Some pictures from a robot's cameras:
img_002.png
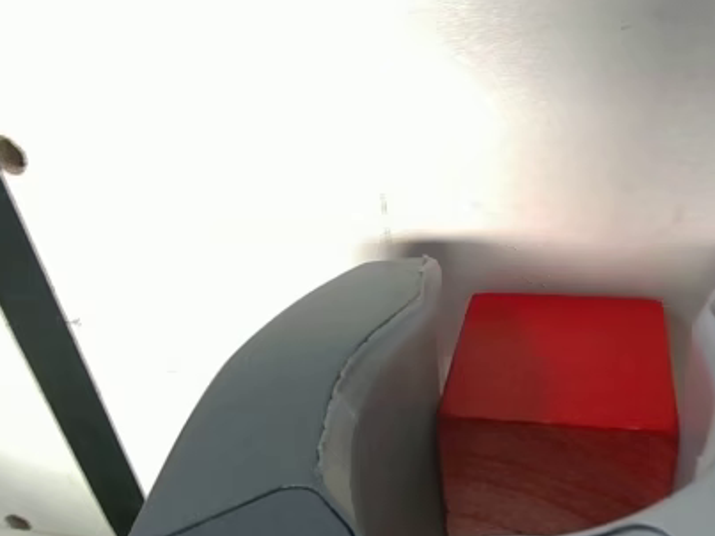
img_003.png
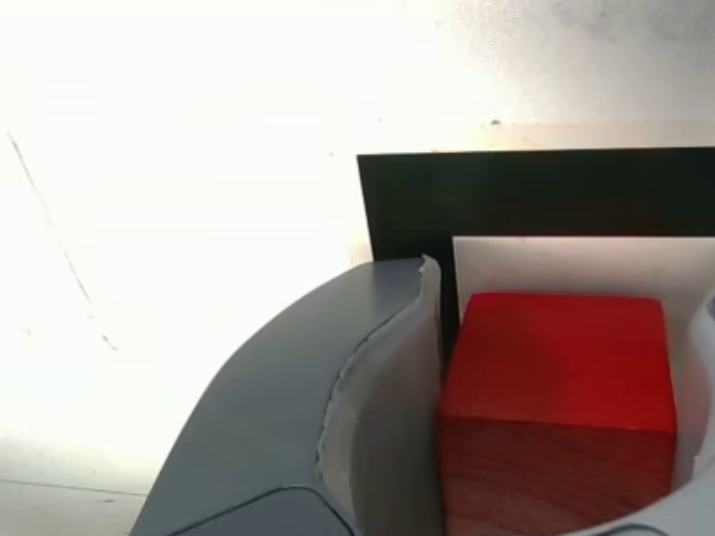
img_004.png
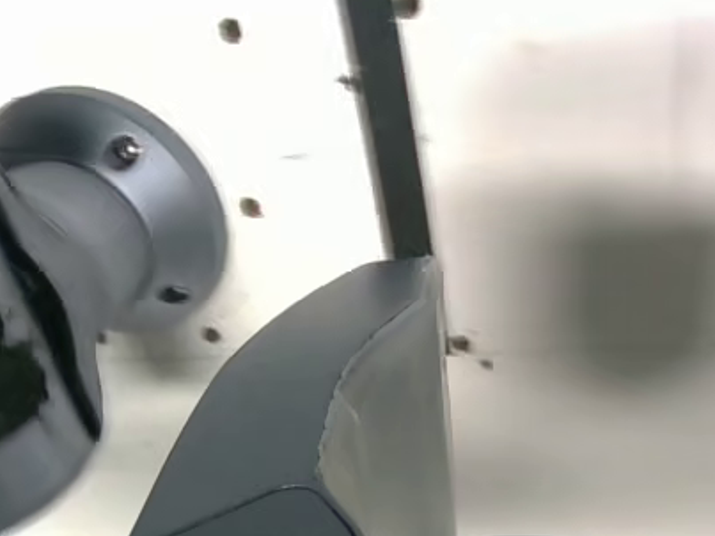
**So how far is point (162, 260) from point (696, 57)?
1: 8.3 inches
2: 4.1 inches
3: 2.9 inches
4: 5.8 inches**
1

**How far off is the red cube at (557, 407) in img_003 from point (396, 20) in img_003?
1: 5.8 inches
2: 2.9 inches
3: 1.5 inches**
2

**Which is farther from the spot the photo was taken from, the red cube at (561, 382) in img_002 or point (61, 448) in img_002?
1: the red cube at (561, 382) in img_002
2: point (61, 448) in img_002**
2

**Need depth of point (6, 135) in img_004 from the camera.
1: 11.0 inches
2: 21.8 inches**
1

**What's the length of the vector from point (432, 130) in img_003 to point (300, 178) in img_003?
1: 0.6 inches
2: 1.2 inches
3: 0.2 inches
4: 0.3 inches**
2

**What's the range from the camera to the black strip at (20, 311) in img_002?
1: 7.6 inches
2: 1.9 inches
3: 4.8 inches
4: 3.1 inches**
1

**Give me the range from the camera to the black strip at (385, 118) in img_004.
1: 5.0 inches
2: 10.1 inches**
2

